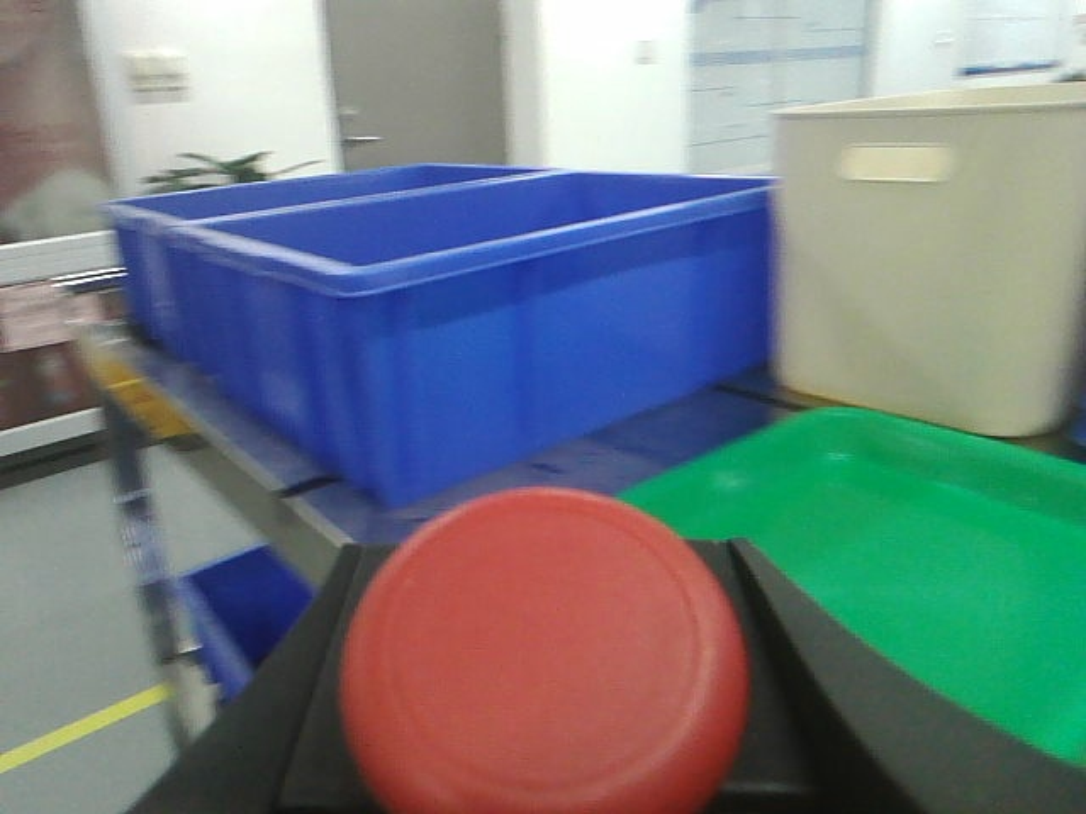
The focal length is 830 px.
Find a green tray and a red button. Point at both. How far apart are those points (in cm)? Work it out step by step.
Green tray: at (937, 538), depth ≈ 47.7 cm
Red button: at (545, 657), depth ≈ 8.0 cm
Gap across the image ≈ 23.3 cm
Depth gap = 47.7 − 8.0 = 39.7 cm
Straight-line distance = √(gap across the image² + depth gap²) = √(23.3² + 39.7²) = 46.0 cm
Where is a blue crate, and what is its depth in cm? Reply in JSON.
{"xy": [438, 334], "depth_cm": 54.2}
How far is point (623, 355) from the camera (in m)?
0.662
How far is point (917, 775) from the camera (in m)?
0.066
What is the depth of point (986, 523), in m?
0.487
